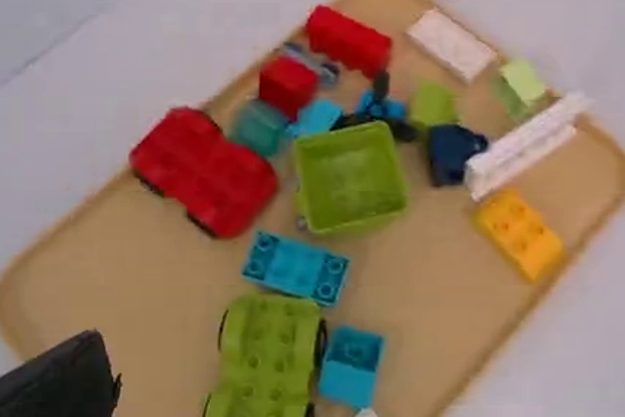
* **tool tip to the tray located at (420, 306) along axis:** 8.7 in.
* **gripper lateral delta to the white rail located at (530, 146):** Right 3.7 in.
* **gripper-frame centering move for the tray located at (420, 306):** Right 0.8 in, then down 7.2 in.
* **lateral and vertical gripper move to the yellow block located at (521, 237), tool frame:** Right 3.4 in, then down 5.6 in.
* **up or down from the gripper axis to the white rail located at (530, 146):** Down.
